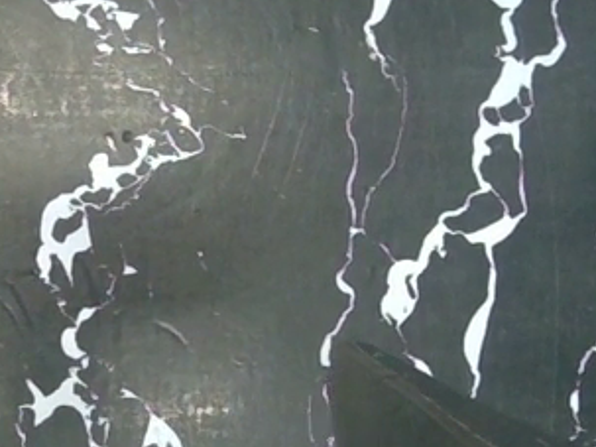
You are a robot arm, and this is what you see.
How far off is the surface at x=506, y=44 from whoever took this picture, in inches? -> about 11.2 in
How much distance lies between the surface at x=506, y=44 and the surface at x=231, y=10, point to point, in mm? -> about 86 mm
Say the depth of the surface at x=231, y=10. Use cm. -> about 26.1 cm
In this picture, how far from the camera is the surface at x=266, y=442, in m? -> about 0.272 m
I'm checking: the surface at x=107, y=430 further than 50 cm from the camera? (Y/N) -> N
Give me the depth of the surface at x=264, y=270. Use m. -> about 0.269 m
